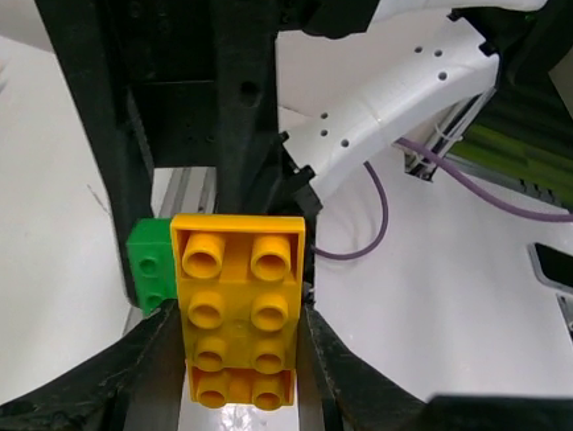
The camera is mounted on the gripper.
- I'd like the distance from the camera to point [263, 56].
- 183 mm
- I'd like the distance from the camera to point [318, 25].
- 298 mm
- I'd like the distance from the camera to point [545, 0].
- 425 mm
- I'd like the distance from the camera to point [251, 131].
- 191 mm
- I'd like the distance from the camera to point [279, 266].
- 125 mm
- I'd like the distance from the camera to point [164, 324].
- 120 mm
